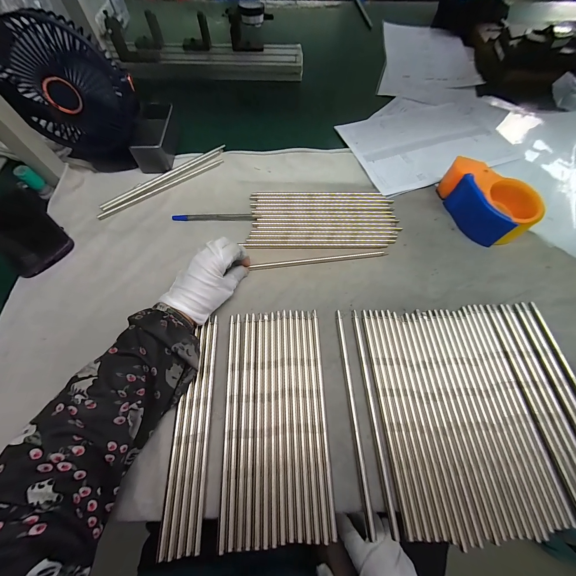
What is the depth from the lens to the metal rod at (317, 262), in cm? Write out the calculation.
Edges: (248, 268), (386, 253)
True size across the view ≈ 20.4 cm
Apparent size = √((386 - 248)² + (268 - 253)²) = 139 px
Focal length ≈ 250 px
Distance = focal length × true size / apparent size = 250 × 20.4 / 139 = 36.7 cm
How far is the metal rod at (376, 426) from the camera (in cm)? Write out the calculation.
Edges: (354, 309), (396, 541)
True size across the view ≈ 26.7 cm
Apparent size = √((396 - 354)² + (541 - 309)²) = 236 px
Distance = focal length × true size / apparent size = 250 × 26.7 / 236 = 28.3 cm
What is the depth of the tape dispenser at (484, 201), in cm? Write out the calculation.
Edges: (442, 177), (536, 224)
True size across the view ≈ 16.0 cm
Apparent size = √((536 - 442)² + (224 - 177)²) = 105 px
Distance = focal length × true size / apparent size = 250 × 16.0 / 105 = 38.1 cm
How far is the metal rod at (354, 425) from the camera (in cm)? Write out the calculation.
Edges: (339, 311), (372, 540)
True size across the view ≈ 26.2 cm
Apparent size = √((372 - 339)² + (540 - 311)²) = 231 px
Distance = focal length × true size / apparent size = 250 × 26.2 / 231 = 28.4 cm
